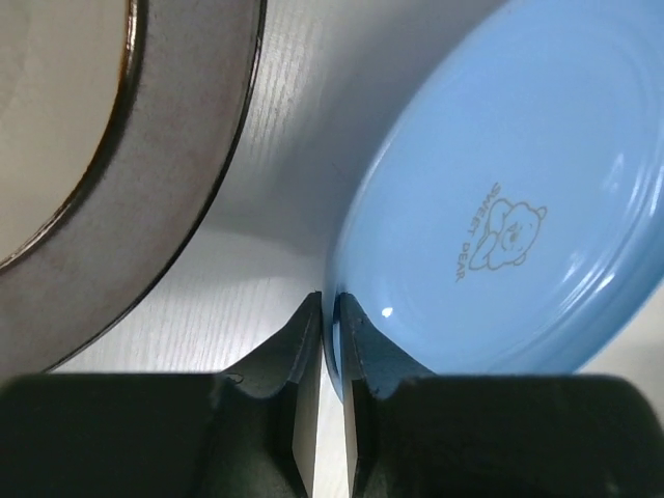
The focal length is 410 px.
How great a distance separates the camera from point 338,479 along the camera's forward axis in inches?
9.32

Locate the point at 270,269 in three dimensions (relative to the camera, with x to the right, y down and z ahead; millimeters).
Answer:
(-25, 5, 156)

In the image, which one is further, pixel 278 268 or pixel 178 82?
pixel 278 268

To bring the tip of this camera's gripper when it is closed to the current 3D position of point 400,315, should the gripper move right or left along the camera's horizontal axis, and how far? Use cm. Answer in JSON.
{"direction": "right", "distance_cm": 2.7}

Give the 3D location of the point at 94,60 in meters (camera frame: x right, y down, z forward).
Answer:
(-0.053, -0.043, 0.088)

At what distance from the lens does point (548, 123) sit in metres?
0.151

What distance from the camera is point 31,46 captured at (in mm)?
86

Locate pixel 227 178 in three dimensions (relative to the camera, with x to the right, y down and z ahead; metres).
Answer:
(-0.036, -0.025, 0.135)

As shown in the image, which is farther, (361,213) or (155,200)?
(361,213)

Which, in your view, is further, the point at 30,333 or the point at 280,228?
the point at 280,228

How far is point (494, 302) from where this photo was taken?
0.180 meters

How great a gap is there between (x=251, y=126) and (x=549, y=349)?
180 millimetres

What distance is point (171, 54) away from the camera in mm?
86

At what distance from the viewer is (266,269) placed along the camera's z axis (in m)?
0.155

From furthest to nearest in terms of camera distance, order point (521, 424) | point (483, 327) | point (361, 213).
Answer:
point (483, 327), point (361, 213), point (521, 424)

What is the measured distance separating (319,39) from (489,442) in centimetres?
12.5

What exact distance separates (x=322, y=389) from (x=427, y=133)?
12.9 centimetres

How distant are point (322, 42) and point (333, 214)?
5.8 cm

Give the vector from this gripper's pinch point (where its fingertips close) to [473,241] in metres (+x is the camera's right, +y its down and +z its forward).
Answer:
(0.056, -0.023, 0.009)

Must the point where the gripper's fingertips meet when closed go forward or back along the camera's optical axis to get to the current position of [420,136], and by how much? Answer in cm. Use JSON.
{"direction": "back", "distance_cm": 2.7}

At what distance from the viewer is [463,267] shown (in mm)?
160

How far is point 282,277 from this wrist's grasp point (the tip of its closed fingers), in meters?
0.023

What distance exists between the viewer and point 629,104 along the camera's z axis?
0.519ft

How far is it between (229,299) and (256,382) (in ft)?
0.293

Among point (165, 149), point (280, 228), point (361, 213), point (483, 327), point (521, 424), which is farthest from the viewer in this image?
point (483, 327)

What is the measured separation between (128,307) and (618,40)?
17.7 centimetres

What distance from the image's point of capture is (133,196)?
3.82 inches
